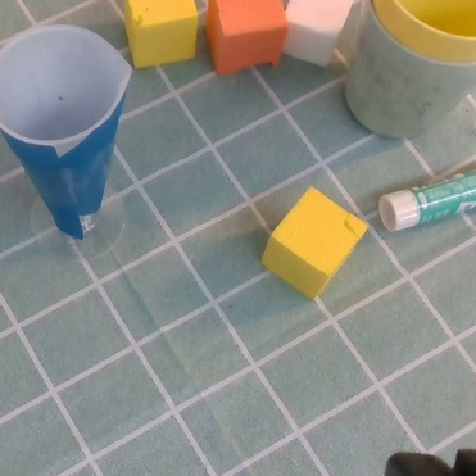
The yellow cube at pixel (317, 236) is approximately 36 millimetres in width.
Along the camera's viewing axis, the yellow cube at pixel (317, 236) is 381 millimetres out.
